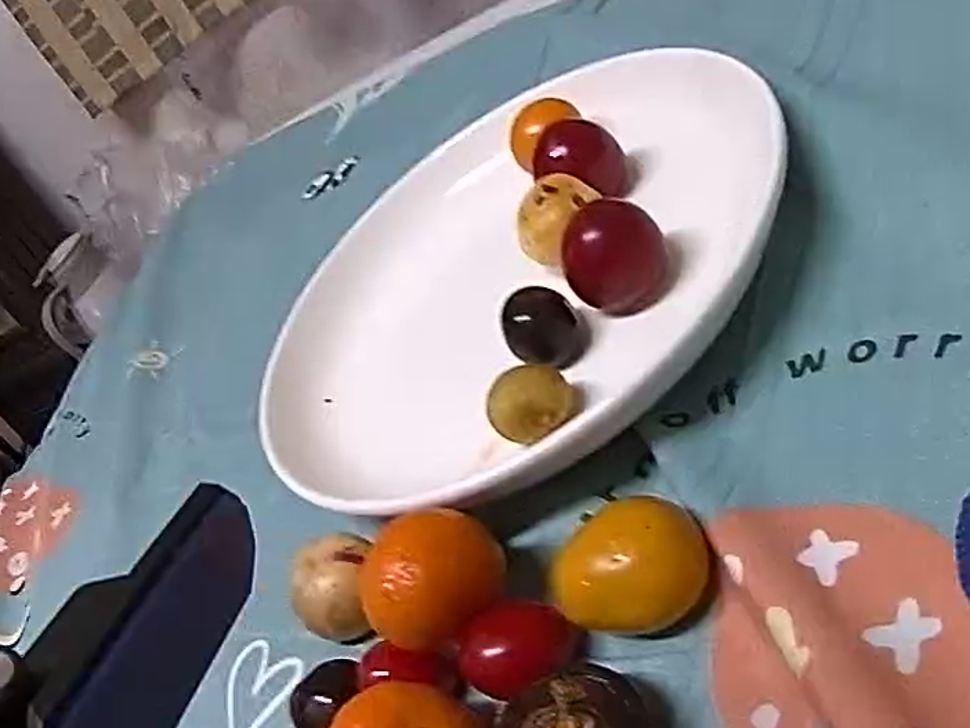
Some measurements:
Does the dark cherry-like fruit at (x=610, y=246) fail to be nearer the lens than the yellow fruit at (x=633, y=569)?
yes
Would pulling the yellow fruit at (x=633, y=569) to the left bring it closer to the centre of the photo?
yes
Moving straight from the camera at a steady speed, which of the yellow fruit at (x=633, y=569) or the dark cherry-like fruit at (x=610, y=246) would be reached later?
the dark cherry-like fruit
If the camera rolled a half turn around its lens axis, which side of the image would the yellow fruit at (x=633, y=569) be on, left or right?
left
